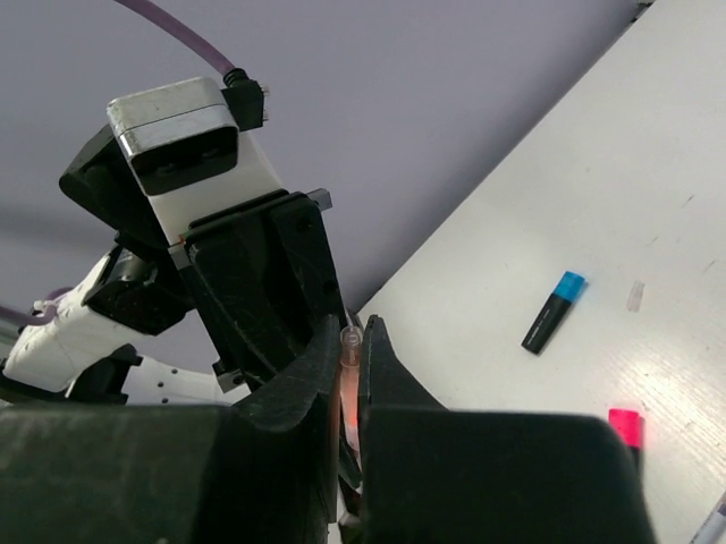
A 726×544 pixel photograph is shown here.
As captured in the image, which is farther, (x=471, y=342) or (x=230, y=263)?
(x=471, y=342)

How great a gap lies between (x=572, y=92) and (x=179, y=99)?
69.5 cm

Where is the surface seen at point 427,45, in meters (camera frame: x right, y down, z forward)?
(0.081, -0.335, 0.665)

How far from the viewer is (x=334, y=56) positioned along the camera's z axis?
25.00 inches

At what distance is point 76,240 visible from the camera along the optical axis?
2.141 ft

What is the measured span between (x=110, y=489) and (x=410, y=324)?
2.222ft

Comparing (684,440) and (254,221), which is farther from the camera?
(684,440)

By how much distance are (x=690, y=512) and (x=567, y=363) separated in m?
0.167

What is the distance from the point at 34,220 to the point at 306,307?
24.22 inches

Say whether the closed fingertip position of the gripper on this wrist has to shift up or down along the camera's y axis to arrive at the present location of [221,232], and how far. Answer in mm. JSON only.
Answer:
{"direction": "up", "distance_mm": 35}

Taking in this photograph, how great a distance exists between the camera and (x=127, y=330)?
1.122 ft

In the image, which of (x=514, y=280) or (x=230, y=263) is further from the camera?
(x=514, y=280)

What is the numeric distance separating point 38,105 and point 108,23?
137mm

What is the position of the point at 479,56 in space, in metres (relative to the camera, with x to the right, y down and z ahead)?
(0.167, -0.334, 0.693)

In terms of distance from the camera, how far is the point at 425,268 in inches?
29.12

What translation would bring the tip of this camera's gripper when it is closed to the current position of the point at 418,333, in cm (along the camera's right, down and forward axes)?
(7.4, 8.0, 52.7)

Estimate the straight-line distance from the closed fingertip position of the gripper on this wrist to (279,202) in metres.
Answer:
0.083

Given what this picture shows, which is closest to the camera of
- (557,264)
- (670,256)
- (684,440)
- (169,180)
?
(169,180)

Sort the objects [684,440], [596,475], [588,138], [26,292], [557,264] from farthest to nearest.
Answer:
[26,292] > [588,138] > [557,264] > [684,440] > [596,475]

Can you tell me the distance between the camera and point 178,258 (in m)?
0.200

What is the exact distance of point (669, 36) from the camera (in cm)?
61.6

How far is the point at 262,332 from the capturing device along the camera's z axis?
19.4cm

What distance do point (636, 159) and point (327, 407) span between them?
23.97 inches

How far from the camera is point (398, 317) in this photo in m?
0.725

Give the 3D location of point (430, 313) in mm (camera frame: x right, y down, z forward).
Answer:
(87, 68, 679)

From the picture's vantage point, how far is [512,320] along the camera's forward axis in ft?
1.862

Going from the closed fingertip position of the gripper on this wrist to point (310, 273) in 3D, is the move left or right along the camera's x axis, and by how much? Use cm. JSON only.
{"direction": "left", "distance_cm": 2.3}
